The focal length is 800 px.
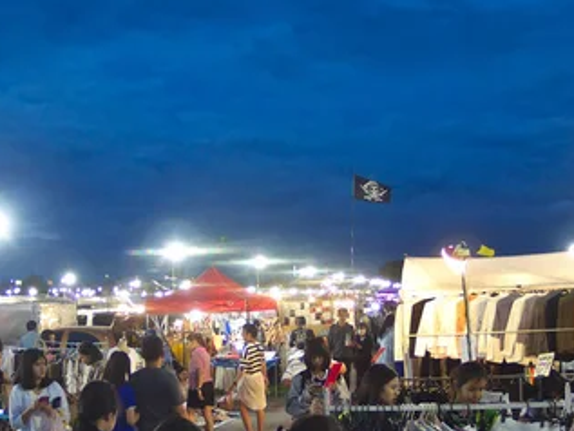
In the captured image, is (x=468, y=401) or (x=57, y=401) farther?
(x=57, y=401)

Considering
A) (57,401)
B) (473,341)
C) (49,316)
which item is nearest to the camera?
(57,401)

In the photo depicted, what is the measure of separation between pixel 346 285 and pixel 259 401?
99.1 feet

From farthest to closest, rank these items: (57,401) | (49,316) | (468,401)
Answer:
(49,316) → (57,401) → (468,401)

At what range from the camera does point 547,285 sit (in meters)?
12.0

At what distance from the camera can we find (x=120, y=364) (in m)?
8.38

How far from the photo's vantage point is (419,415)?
5.73 m

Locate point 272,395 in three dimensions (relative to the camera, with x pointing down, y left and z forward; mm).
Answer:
(4528, 367, 19838)

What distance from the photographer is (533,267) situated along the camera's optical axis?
484 inches

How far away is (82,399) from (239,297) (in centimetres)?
1313

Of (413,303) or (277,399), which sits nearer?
(413,303)

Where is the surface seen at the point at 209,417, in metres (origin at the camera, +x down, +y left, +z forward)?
(3.12, 1.20, 12.09)

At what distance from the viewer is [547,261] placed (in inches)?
482

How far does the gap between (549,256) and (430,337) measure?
2.16 meters

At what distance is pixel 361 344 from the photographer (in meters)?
17.9

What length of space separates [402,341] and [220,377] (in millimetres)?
6687

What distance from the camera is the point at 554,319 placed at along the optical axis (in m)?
11.3

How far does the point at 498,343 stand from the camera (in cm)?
1163

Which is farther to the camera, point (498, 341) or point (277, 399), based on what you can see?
point (277, 399)

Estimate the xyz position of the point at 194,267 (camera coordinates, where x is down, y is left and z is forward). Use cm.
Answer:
(512, 913, 7809)

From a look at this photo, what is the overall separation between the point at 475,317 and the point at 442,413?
263 inches

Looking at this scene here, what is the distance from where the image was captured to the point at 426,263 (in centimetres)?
1305

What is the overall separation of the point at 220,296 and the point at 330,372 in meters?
7.99
